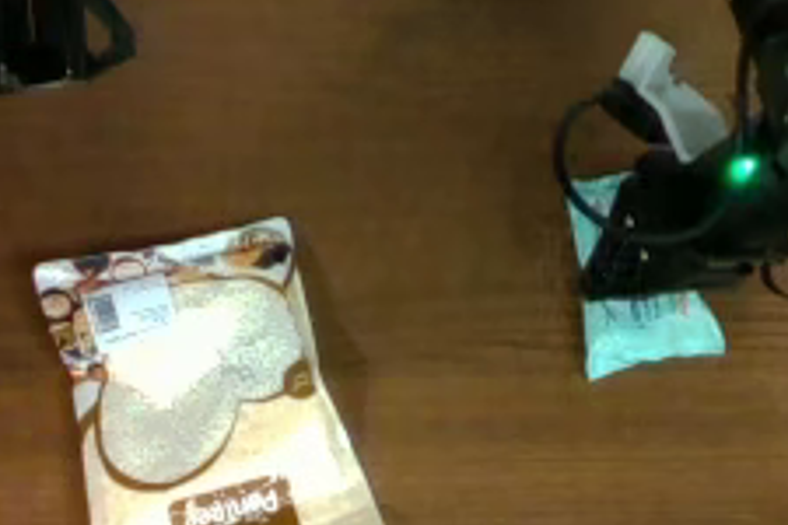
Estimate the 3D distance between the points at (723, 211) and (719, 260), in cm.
2.5
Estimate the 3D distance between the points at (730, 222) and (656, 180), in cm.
4.4
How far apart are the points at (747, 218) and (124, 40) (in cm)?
32.0
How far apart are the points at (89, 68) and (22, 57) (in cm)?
2.9
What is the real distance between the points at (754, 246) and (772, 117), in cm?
7.3
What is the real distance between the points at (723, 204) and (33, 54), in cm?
34.3
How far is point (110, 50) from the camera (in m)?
0.744
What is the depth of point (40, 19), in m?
0.696
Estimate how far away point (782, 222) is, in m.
0.820
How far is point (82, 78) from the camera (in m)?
0.698
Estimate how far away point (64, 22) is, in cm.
69.2
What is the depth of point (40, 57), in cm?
69.6
